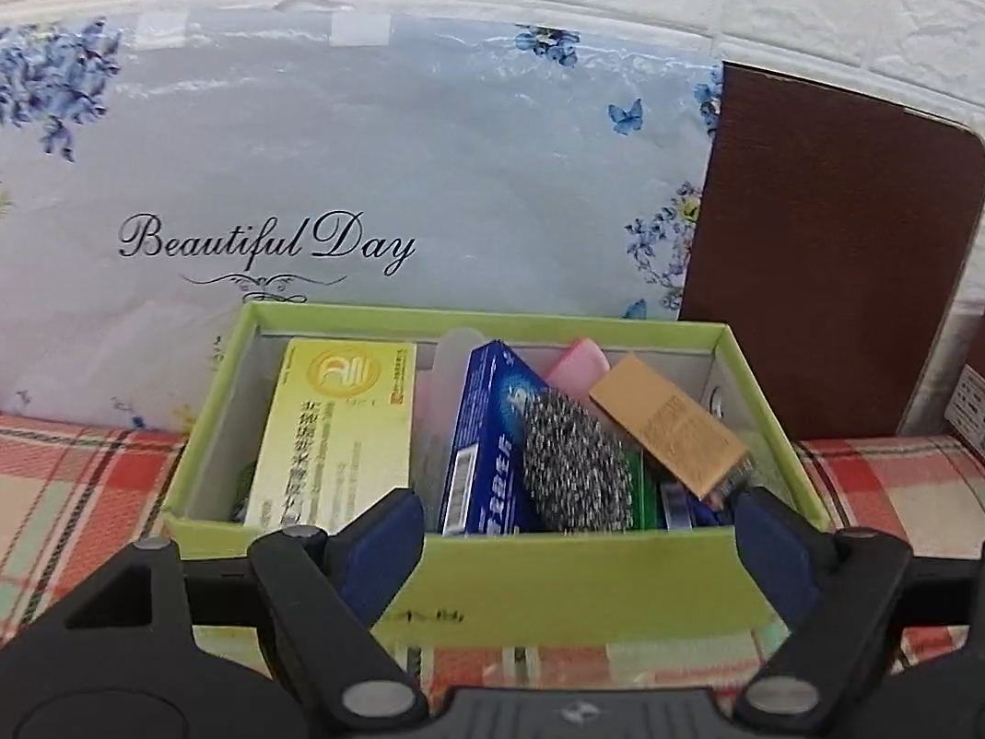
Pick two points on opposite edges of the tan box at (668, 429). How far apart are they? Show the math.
True size ≈ 3.2 cm
Edges: (649, 453), (694, 401)
Size in pixels = sqrt((694 - 649)^2 + (453 - 401)^2) = 69 px
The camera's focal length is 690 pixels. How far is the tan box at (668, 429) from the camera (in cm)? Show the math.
Distance = focal length * true size / size in pixels = 690 * 3.2 / 69 = 32.0 cm
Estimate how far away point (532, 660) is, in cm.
29.5
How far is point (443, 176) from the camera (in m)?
0.341
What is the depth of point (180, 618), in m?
0.068
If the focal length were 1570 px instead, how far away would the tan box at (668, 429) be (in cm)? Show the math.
Distance = focal length * true size / size in pixels = 1570 * 3.2 / 69 = 72.8 cm
